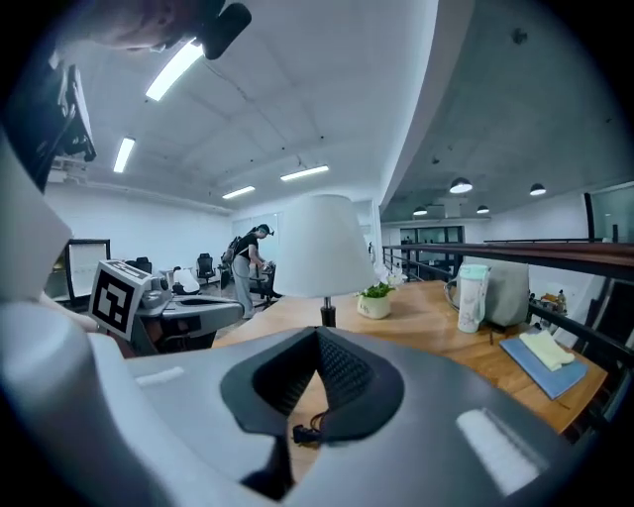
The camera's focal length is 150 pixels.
the spot at <254, 134> z distance from camera:
9 feet
est. distance the spot at <271, 356> to the spot at <202, 218>:
20 feet
the spot at <202, 218> distance from lens:
14 feet
